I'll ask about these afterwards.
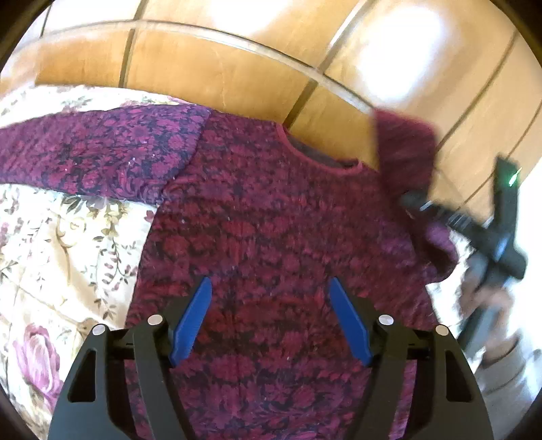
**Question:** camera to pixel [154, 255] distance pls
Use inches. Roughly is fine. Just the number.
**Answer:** 5

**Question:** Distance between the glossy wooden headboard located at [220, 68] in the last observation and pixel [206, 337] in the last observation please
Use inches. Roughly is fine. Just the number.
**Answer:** 17

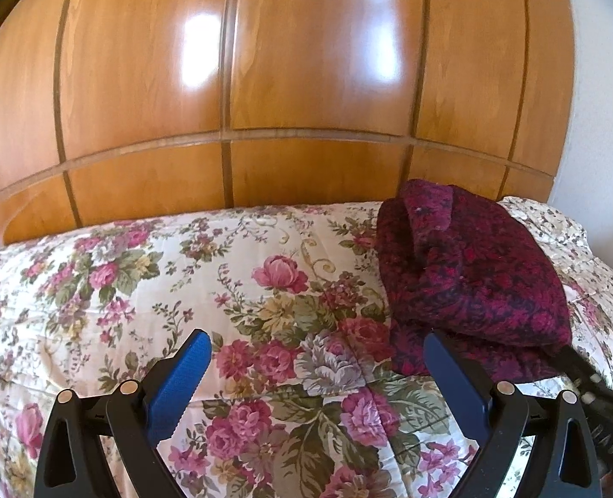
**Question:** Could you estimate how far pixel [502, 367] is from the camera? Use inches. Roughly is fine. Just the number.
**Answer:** 6

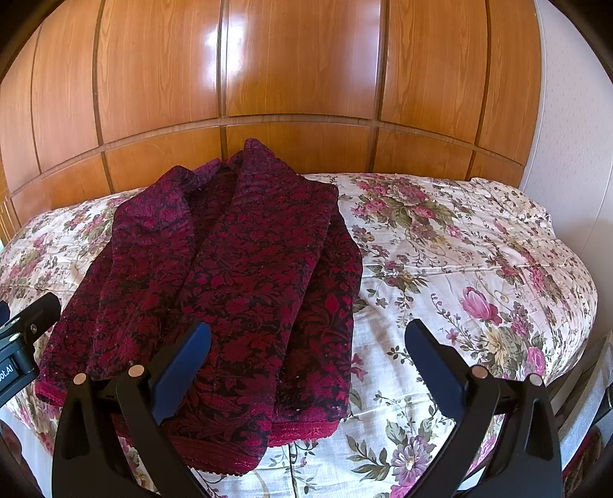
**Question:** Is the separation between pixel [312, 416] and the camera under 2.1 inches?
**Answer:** no

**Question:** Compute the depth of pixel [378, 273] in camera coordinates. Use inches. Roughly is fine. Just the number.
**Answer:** 11

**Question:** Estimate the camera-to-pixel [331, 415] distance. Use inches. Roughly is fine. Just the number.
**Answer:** 4

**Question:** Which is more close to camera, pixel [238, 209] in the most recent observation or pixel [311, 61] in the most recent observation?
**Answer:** pixel [238, 209] in the most recent observation

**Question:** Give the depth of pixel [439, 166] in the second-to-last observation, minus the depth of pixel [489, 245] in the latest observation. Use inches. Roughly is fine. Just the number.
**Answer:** 8

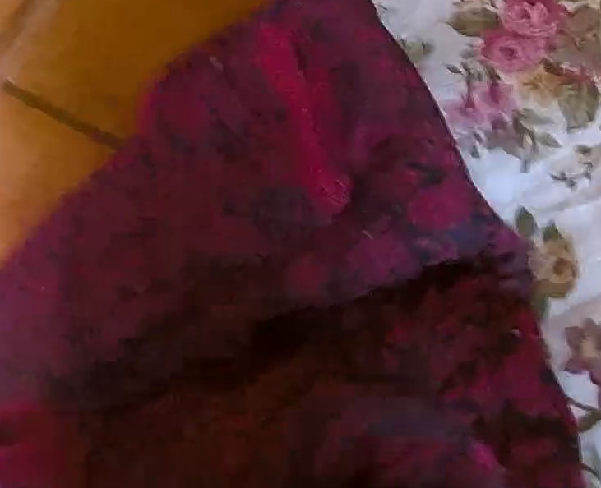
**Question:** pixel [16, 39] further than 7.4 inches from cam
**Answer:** yes

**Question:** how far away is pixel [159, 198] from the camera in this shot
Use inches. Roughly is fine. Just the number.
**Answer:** 9

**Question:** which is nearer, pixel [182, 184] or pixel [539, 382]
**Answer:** pixel [539, 382]

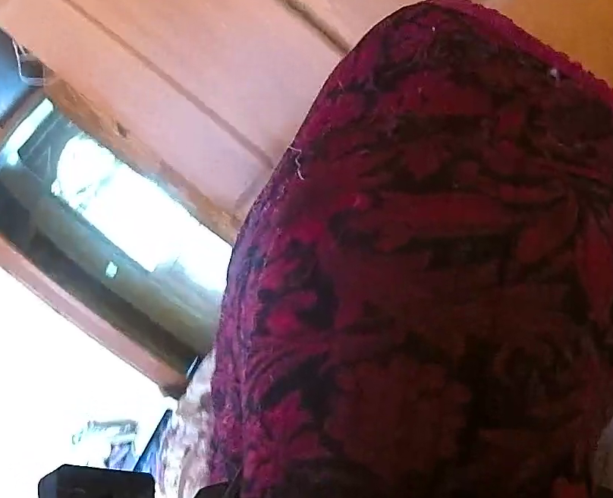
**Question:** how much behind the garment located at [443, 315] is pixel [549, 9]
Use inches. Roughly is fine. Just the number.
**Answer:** 11

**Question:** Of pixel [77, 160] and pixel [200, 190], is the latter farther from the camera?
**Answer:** no

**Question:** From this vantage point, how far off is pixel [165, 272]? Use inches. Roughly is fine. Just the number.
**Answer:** 117

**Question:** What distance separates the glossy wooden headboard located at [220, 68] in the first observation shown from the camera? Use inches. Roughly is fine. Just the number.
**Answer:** 12

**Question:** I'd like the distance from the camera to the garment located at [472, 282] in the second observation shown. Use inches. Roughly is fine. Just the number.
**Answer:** 6

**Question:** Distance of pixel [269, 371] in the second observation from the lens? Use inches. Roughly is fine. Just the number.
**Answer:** 8

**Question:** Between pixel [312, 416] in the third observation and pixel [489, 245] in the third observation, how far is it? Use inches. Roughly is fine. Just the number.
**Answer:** 18

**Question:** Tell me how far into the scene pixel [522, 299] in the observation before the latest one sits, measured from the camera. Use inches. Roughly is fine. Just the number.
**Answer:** 6

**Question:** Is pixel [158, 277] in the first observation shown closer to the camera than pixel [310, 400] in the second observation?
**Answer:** yes

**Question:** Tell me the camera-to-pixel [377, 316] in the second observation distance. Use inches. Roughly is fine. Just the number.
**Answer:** 10

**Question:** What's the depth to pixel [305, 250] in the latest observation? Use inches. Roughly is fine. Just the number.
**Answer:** 3

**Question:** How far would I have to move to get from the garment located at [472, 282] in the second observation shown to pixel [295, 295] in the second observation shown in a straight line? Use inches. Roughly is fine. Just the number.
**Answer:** 7

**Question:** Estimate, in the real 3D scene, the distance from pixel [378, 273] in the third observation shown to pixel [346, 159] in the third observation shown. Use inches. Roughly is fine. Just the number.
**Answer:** 16

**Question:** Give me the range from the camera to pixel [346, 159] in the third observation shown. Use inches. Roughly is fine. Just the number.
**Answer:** 23

